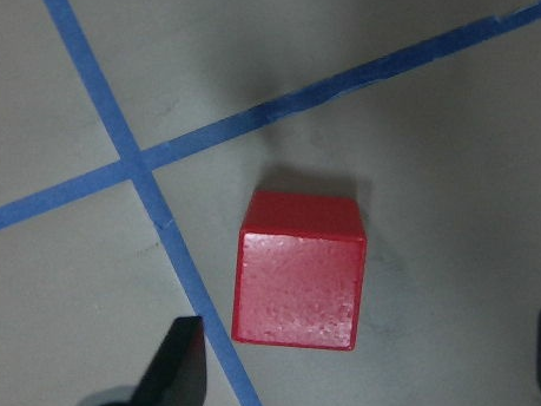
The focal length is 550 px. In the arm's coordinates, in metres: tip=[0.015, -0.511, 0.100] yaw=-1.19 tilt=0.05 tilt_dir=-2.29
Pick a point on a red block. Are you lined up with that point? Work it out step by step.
Red block: pixel (302, 247)
Where the gripper would land: (355, 258)
Gap right in the image ≈ -0.021 m
Gap up in the image ≈ 0.005 m
Image right, in the arm's axes = (cos(yaw), sin(yaw)) = (cos(-1.19), sin(-1.19)) = (0.372, -0.928)
Image up, in the arm's axes = (-sin(yaw), cos(yaw)) = (0.928, 0.372)
Move = gap right × image right + gap up × image up = -0.021 × (0.372, -0.928) + 0.005 × (0.928, 0.372) = (-0.003, 0.021) m
New position = tip + move = (0.015, -0.511) + (-0.003, 0.021) = (0.012, -0.490) m
Length of the move = √((-0.003)² + 0.021²) = 0.021 m
Lined up (within 0.02 m)? 0.021 ≥ 0.02, so no
